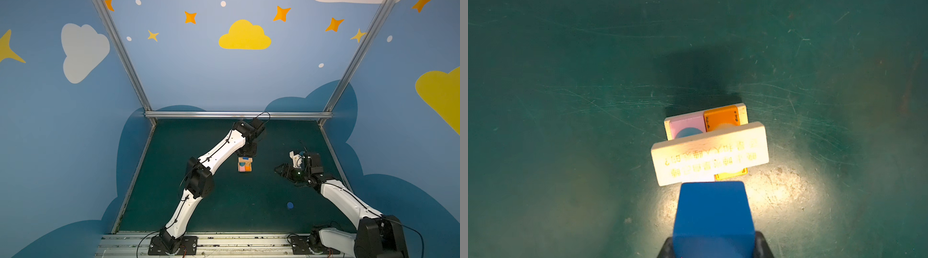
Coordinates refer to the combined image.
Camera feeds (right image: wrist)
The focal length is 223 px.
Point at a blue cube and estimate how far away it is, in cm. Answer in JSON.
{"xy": [713, 218], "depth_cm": 8.9}
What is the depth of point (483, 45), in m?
0.200
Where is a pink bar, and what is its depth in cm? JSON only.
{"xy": [687, 124], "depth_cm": 19.5}
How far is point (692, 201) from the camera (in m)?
0.098
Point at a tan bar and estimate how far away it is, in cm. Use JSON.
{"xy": [709, 156], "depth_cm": 14.7}
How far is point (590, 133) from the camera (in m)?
0.219
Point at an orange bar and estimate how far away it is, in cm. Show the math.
Pixel: (720, 116)
Endpoints: (704, 121), (739, 114)
Apparent size = √((739 - 704)² + (121 - 114)²) = 36 px
Physical size ≈ 3.1 cm
Depth = focal length × physical size / apparent size = 223 × 3.1 / 36 = 19.2 cm
